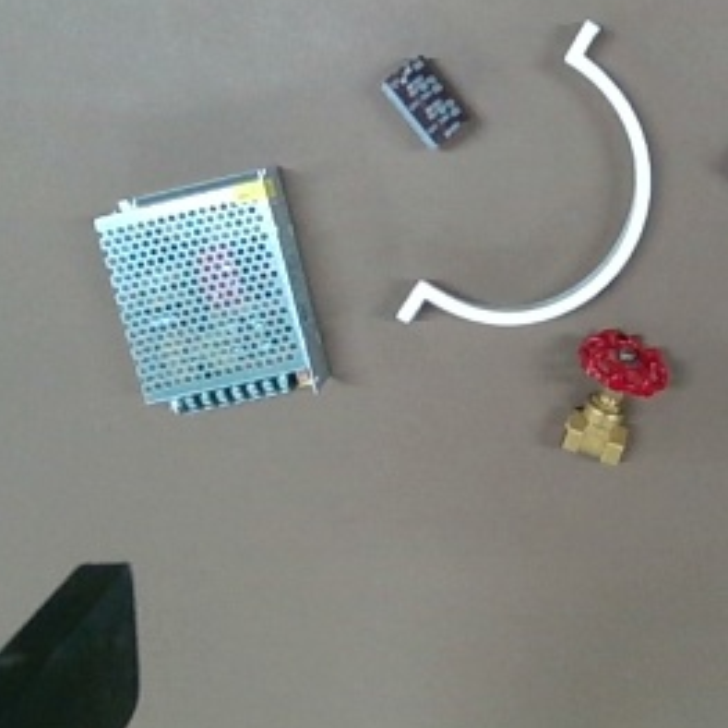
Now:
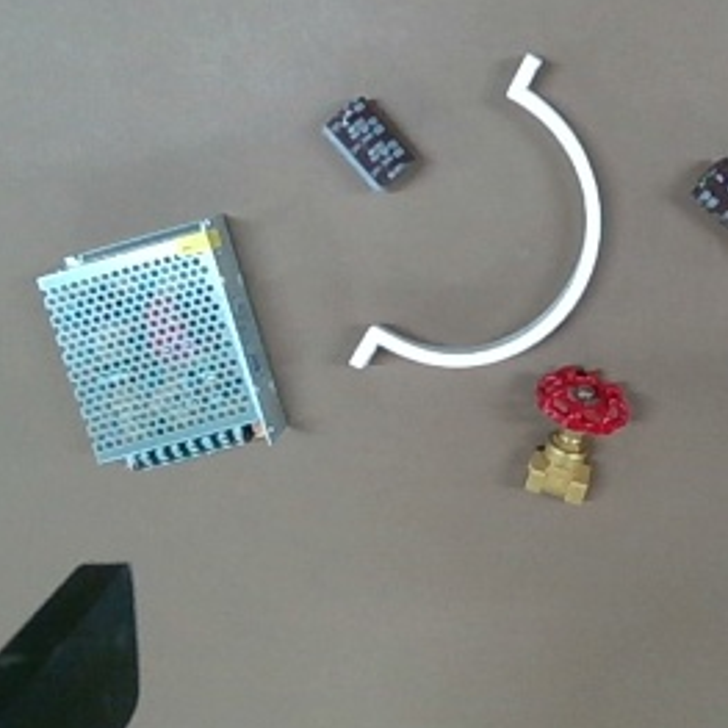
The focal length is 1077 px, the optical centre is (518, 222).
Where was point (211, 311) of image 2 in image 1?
[264, 259]
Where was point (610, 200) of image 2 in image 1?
[660, 168]
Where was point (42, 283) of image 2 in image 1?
[99, 225]
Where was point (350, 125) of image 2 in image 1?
[408, 83]
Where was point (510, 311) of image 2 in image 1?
[556, 272]
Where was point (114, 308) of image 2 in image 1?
[169, 252]
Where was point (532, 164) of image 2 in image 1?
[585, 129]
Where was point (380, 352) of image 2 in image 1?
[426, 308]
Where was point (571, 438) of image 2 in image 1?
[611, 399]
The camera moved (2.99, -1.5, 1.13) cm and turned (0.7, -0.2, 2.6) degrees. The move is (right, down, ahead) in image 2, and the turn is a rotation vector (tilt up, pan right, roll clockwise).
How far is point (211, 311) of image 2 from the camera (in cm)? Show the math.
In image 1: (264, 259)
Lens distortion: small
With the camera's turn undone = (264, 259) rotated by (-0.7, 0.2, -2.6) degrees = (270, 284)
Parallax in x = 270 - 211 = 59 px
Pixels from centre = 270 - 518 = -248 px
Depth = (focal length * move right - pixels from centre * move ahead) / parallax = (1077 * 2.99 - (-248) * 1.13) / 59 = (3220.23 - (-280.24)) / 59 = 3500.47 / 59 = 59.3 cm
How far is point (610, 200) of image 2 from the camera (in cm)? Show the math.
In image 1: (660, 168)
Lens distortion: small
With the camera's turn undone = (660, 168) rotated by (-0.7, 0.2, -2.6) degrees = (661, 175)
Parallax in x = 661 - 610 = 51 px
Pixels from centre = 661 - 518 = 143 px
Depth = (focal length * move right - pixels from centre * move ahead) / parallax = (1077 * 2.99 - 143 * 1.13) / 51 = (3220.23 - 161.59) / 51 = 3058.64 / 51 = 60.0 cm
